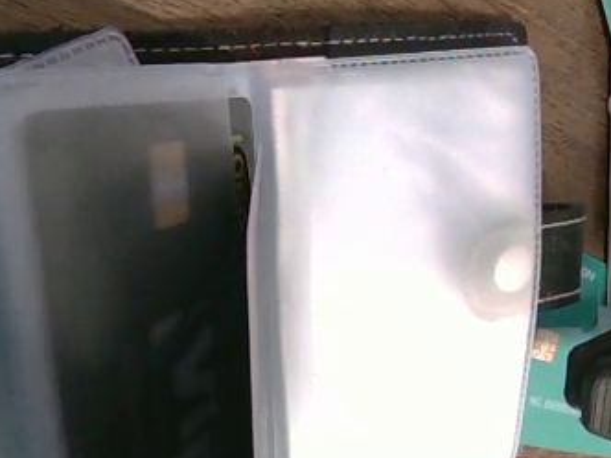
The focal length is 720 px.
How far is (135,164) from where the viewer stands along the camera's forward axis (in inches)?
3.89

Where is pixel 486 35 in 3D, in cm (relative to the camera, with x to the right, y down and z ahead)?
(3.9, -4.1, 16.2)

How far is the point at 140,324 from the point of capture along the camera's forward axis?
102 millimetres

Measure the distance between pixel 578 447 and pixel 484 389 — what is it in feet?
0.25

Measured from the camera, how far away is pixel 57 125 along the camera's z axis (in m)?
0.09

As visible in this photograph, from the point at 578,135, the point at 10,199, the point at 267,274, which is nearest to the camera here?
the point at 10,199

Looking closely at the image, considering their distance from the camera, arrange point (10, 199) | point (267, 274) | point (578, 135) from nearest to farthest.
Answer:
point (10, 199), point (267, 274), point (578, 135)

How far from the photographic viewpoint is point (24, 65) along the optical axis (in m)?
0.10

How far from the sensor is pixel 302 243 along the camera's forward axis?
4.99 inches

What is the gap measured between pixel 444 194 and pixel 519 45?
0.158 feet

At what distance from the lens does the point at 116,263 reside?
9.8cm

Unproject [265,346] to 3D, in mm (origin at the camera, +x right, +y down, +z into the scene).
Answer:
(-7, 20, 123)

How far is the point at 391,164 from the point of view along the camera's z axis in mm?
135

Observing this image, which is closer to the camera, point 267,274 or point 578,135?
point 267,274

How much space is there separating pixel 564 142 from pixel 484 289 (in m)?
0.06

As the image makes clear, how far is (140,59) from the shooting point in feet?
0.38

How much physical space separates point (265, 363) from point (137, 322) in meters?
0.03

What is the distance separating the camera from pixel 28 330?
0.09 meters

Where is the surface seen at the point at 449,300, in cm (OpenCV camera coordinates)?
(2.9, 1.5, 14.7)

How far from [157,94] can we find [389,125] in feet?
0.16

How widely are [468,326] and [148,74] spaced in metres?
0.08

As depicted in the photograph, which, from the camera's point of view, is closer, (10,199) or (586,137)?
(10,199)

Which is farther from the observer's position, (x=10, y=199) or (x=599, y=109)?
(x=599, y=109)
